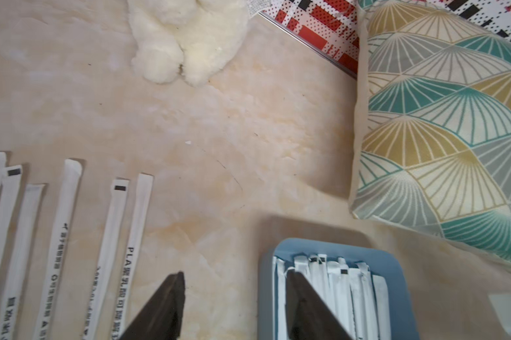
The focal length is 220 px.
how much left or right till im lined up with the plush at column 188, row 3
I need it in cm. Left by 4.4 cm.
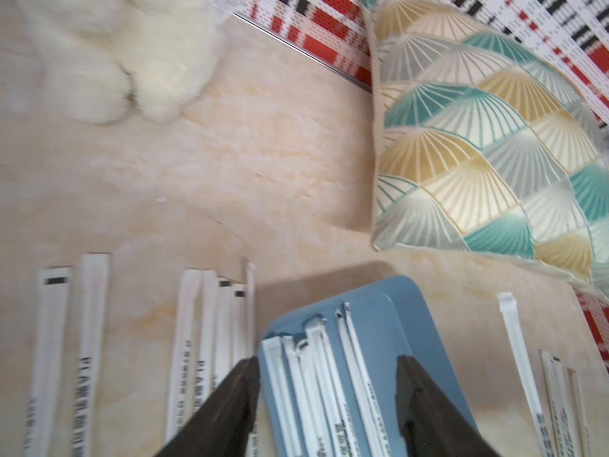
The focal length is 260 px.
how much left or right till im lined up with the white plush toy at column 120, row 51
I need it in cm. Left by 17.5 cm.
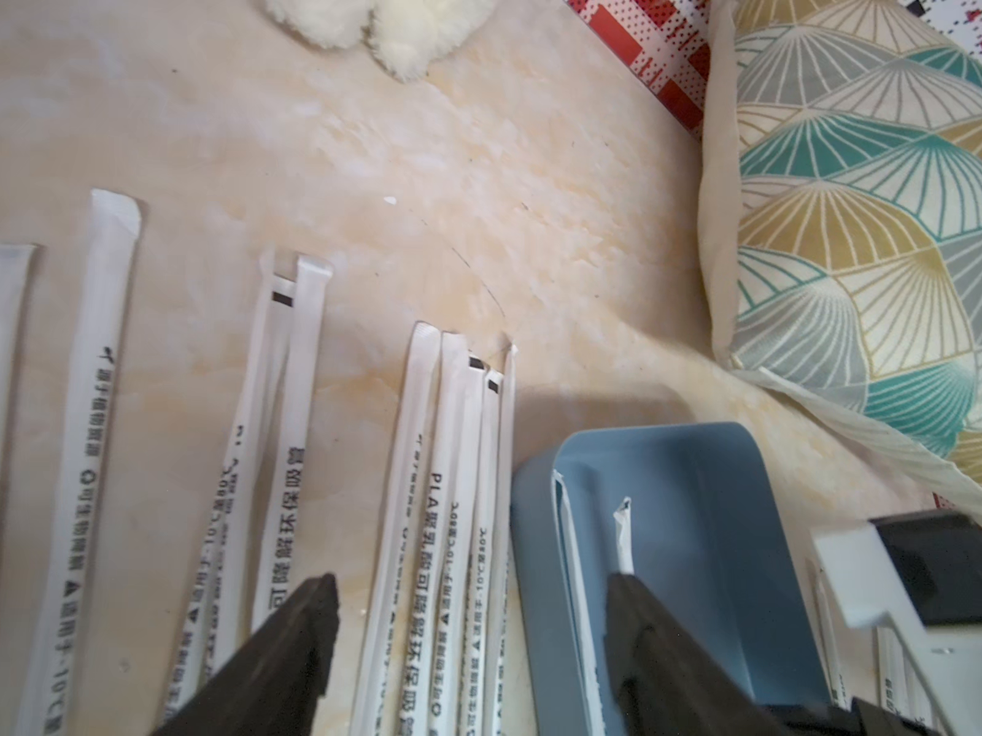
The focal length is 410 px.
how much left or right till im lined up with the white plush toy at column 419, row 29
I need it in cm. Left by 2.7 cm.
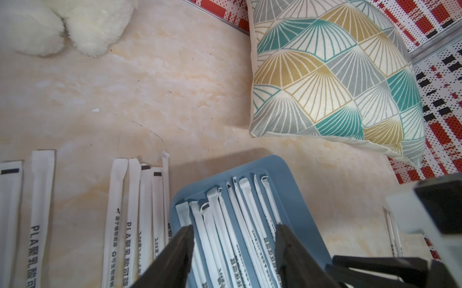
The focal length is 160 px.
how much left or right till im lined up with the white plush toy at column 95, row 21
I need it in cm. Left by 17.7 cm.
